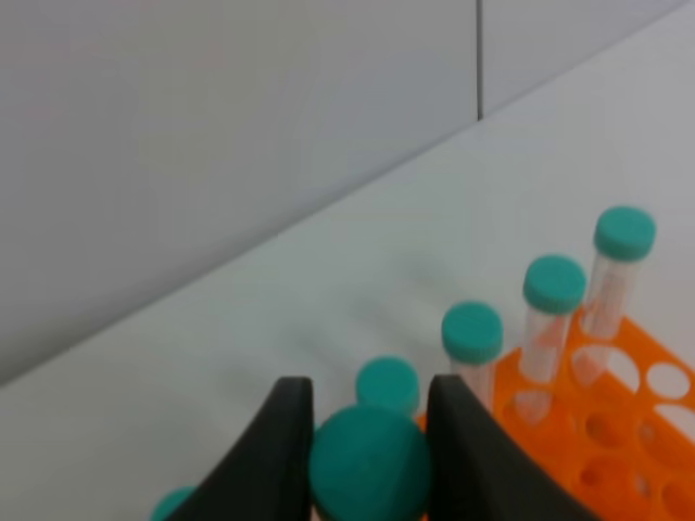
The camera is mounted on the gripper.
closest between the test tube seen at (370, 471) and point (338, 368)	The test tube seen at (370, 471).
